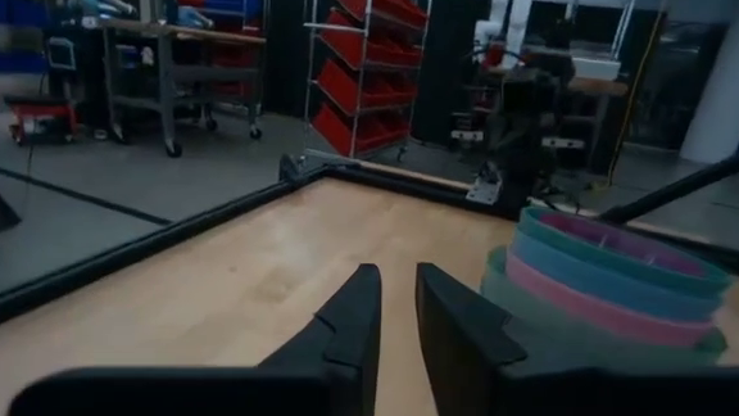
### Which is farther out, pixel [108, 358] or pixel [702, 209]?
Pixel [702, 209].

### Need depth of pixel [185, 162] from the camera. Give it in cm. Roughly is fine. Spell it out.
Three hundred thirty-two centimetres.

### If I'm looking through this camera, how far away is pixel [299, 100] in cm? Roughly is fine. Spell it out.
Five hundred twenty-seven centimetres.

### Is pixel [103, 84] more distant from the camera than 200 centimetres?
Yes.

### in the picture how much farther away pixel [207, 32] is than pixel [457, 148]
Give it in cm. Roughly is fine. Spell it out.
Two hundred ninety-one centimetres.

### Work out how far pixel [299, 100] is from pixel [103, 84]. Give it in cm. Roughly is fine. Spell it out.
Two hundred twenty-six centimetres.

